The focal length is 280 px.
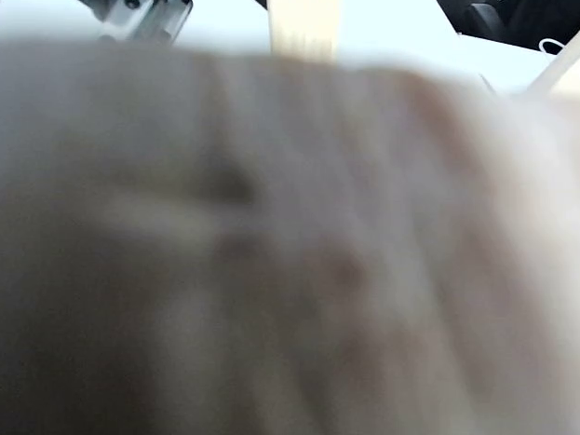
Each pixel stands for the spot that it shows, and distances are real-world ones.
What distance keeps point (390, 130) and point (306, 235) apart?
48 millimetres

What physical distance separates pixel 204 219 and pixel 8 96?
6.9 cm

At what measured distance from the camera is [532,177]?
0.091 metres

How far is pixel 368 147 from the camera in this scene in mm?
88

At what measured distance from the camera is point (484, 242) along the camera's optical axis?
76mm

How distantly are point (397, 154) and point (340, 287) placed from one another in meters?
0.048

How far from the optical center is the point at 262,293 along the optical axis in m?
0.062

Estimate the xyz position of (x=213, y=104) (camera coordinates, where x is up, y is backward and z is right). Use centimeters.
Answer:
(3.4, -8.8, -2.3)

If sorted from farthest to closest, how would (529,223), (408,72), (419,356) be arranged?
(408,72) → (529,223) → (419,356)

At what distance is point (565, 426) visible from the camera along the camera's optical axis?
56 mm

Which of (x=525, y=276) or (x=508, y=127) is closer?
(x=525, y=276)

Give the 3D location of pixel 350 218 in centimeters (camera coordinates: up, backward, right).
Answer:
(0.0, -7.5, 1.6)

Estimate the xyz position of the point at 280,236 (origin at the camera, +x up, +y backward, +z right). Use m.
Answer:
(-0.005, -0.070, -0.002)

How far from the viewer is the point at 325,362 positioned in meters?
0.057

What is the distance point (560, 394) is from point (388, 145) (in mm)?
75

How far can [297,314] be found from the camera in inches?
2.41

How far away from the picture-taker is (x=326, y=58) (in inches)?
4.16

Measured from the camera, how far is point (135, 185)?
2.82 inches

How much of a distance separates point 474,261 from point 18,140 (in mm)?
123

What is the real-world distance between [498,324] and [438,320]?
0.051 feet

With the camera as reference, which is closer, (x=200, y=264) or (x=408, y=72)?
(x=200, y=264)

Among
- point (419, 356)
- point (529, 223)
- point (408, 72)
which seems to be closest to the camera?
point (419, 356)
